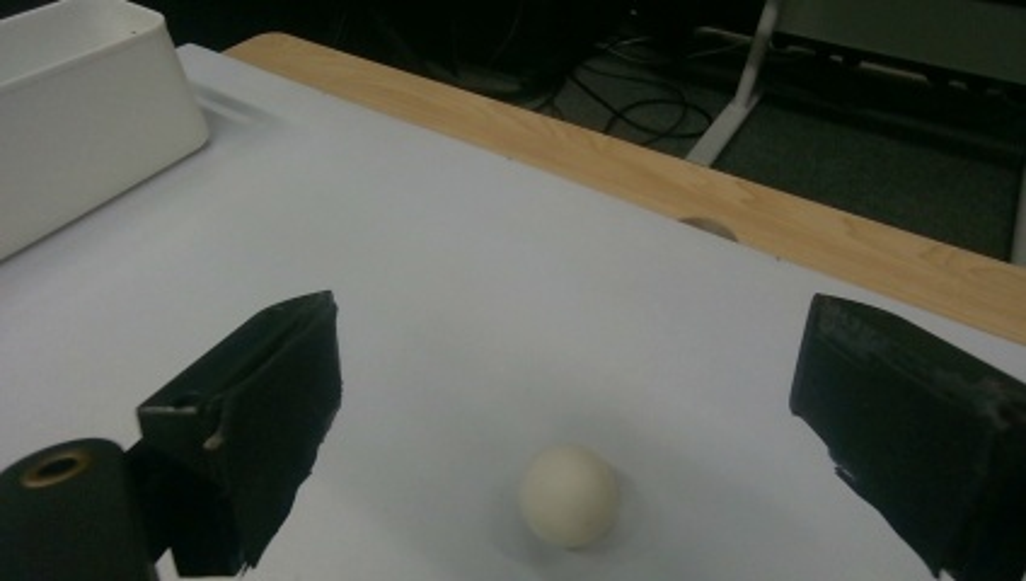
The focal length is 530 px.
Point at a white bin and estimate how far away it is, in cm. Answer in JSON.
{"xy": [100, 114], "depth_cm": 34.0}
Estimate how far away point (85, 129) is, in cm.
33.6
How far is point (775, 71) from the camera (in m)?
1.759
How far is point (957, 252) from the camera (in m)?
0.352
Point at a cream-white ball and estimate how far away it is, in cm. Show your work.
Pixel: (567, 487)
Opposite edges: (569, 446), (569, 548)
Size in the image = 548 - 446 = 102 px
Actual size ≈ 3.8 cm
Depth = focal length * actual size / size in the image = 530 * 3.8 / 102 = 19.7 cm
